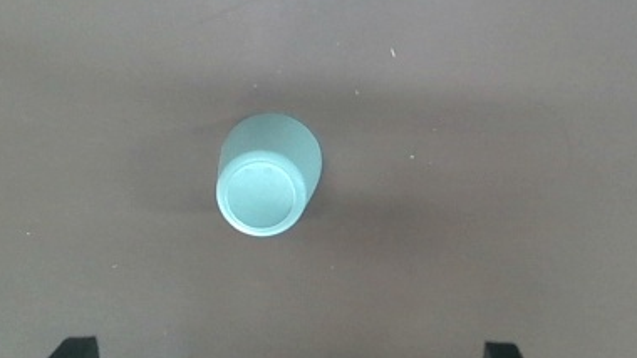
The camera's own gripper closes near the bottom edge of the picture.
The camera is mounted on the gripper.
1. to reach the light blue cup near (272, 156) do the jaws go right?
nope
